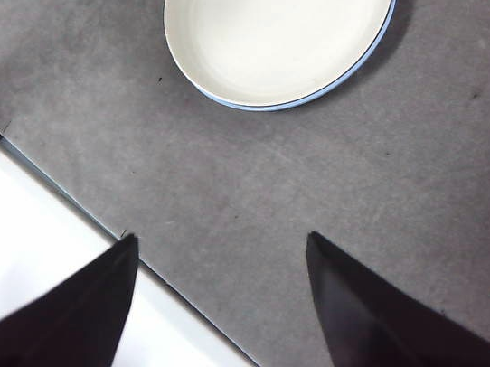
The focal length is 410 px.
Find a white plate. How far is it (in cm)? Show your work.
Location: (274, 14)
Edge pixels: (164, 21), (388, 21)
Apparent size = 388 - 164 = 224 px
Physical size ≈ 20.0 cm
Distance from the camera = focal length × physical size / apparent size = 410 × 20.0 / 224 = 36.6 cm
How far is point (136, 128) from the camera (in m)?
0.41
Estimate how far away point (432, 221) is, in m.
0.29
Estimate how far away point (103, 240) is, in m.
0.39
